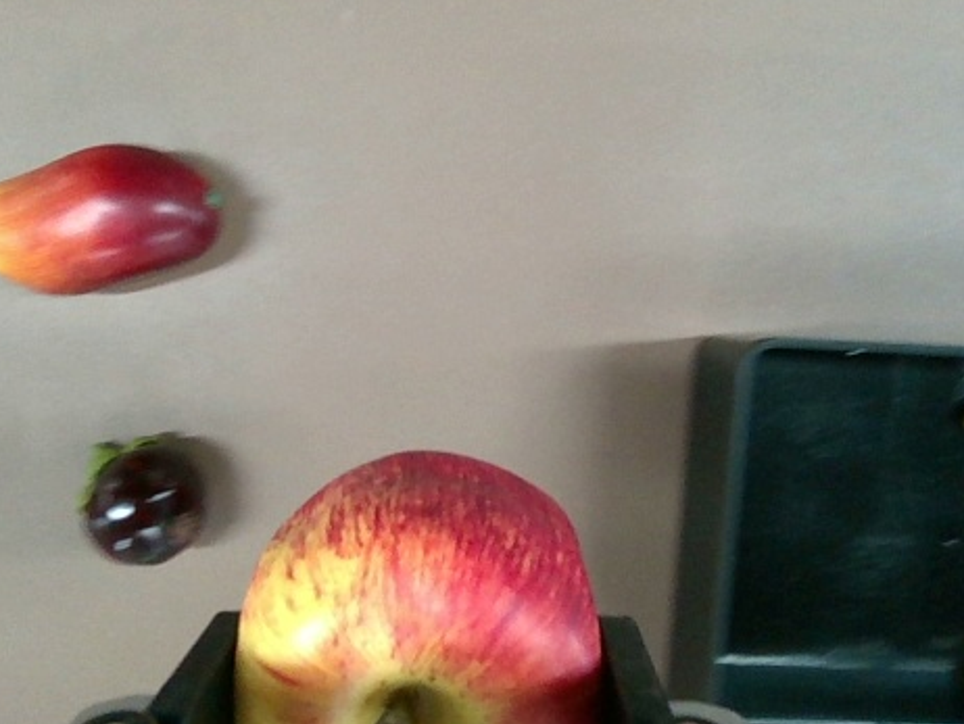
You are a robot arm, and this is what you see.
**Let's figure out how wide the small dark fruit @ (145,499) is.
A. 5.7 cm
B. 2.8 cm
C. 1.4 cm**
A. 5.7 cm

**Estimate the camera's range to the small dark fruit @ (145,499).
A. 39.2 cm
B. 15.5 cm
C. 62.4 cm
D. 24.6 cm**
A. 39.2 cm

